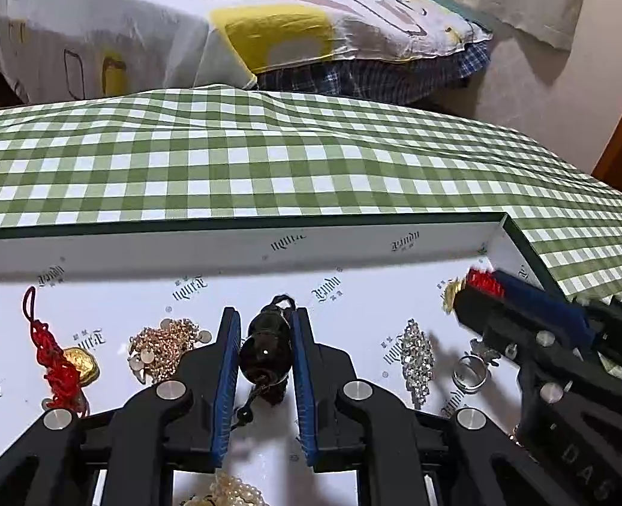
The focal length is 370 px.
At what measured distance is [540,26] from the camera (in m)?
1.07

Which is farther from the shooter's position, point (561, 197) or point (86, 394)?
point (561, 197)

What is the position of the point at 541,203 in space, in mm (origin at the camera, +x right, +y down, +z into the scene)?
(237, -46, 322)

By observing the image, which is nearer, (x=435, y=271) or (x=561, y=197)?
(x=435, y=271)

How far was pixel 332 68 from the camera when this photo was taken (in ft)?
1.73

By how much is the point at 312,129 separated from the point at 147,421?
0.32 metres

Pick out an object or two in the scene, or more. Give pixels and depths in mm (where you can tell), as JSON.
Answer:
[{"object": "crystal brooch", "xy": [415, 358], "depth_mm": 178}, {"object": "dark bead pendant", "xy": [263, 352], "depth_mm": 108}, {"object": "gold chain", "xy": [161, 343]}, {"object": "ring", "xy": [469, 373]}, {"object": "bed", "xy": [206, 10], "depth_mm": 357}, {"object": "white-lined tray", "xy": [158, 256], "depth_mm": 171}]

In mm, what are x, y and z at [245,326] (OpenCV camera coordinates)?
(-30, 35, 170)

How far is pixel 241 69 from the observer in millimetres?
381

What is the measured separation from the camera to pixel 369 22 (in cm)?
59.2

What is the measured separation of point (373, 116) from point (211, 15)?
22.6 centimetres

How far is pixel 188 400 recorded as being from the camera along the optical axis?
72 mm

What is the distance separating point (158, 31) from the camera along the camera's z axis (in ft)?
1.26

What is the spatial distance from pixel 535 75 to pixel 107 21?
5.243 ft

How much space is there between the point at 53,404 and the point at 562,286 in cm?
33.4

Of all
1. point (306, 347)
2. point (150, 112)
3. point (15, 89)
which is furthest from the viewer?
point (15, 89)

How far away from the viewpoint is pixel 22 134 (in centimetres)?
22.9

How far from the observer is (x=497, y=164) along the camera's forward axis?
35.7 cm
